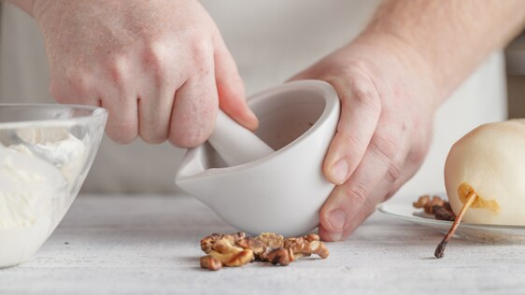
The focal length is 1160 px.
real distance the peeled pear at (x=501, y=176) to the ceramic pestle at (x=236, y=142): 0.159 metres
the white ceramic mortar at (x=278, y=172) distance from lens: 0.652 metres
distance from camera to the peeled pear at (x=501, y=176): 0.658 metres
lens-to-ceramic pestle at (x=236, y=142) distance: 0.701 metres
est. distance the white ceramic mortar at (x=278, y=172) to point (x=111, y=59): 0.122 metres
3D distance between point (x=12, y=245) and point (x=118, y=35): 0.149 metres
